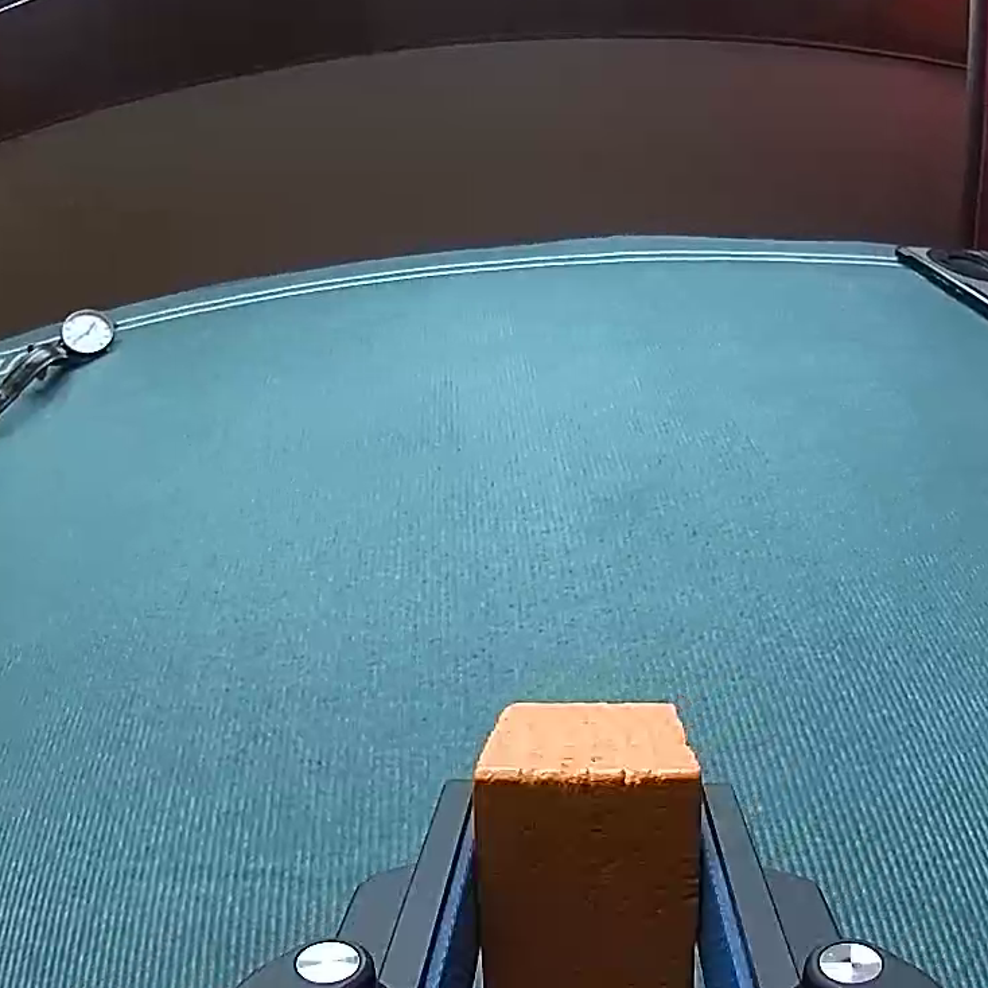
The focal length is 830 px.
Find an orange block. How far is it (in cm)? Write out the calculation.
Position in the image: (583, 790)
Edges: (477, 873), (697, 873)
Size in pixels = 697 - 477 = 220 px
Physical size ≈ 2.8 cm
Depth = focal length · physical size / size in pixels = 830 · 2.8 / 220 = 10.6 cm
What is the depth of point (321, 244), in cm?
60.4
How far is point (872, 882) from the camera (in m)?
0.169
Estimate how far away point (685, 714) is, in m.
0.206
